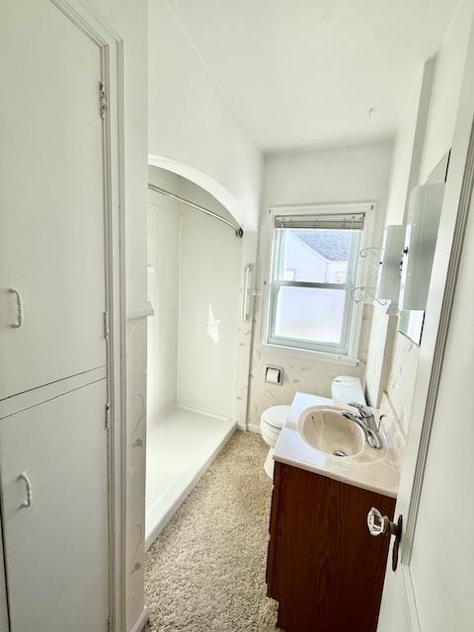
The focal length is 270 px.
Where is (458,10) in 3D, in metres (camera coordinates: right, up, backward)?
(0.87, 1.19, -1.07)

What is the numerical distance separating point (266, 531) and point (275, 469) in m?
0.88

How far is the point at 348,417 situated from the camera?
144 centimetres

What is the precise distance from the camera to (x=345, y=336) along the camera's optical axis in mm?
2404

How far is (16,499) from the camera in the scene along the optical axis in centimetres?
68

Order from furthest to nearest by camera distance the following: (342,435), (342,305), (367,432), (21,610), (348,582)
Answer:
(342,305)
(342,435)
(367,432)
(348,582)
(21,610)

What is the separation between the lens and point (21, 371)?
0.66m

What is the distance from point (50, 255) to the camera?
70cm

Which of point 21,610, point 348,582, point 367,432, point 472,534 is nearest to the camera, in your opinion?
point 472,534

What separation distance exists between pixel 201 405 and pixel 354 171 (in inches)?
105

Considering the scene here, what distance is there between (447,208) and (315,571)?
55.7 inches

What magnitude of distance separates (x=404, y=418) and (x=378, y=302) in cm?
93

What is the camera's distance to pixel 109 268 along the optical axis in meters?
0.87

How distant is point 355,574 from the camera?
1080 millimetres

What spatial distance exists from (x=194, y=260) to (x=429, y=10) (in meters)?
2.22

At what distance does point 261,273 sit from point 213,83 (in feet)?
4.62

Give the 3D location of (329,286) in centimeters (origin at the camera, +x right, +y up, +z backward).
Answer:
(81, 26, -241)

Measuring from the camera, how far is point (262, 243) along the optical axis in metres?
2.52

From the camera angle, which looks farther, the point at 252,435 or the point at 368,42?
the point at 252,435

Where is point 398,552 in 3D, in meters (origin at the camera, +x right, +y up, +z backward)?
(0.39, -0.56, -0.65)

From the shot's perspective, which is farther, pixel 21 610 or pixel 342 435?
pixel 342 435

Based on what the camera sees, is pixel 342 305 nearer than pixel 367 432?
No

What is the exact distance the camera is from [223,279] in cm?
276
